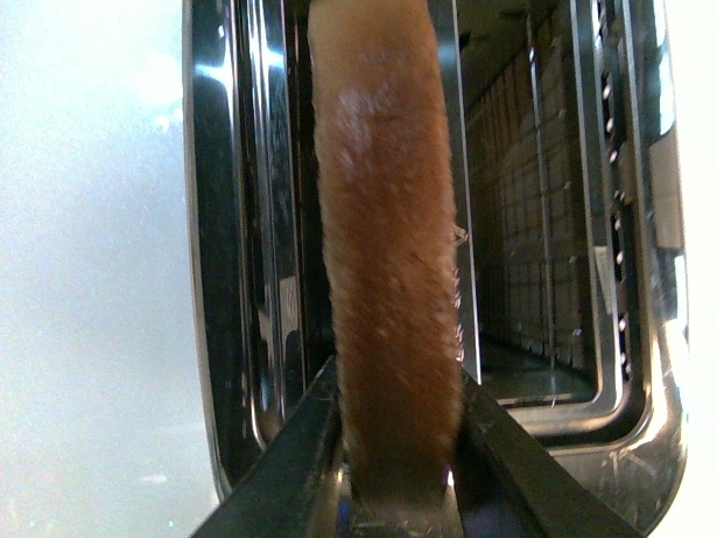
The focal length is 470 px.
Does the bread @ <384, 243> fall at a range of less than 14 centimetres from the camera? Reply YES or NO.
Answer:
YES.
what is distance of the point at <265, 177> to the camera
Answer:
Approximately 13.4 centimetres.
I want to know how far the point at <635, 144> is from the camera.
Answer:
Approximately 14.4 centimetres.
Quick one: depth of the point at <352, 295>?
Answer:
Approximately 7.1 centimetres.
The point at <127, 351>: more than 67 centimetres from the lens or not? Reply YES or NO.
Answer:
NO.
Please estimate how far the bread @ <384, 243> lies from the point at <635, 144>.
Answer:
Approximately 11.6 centimetres.
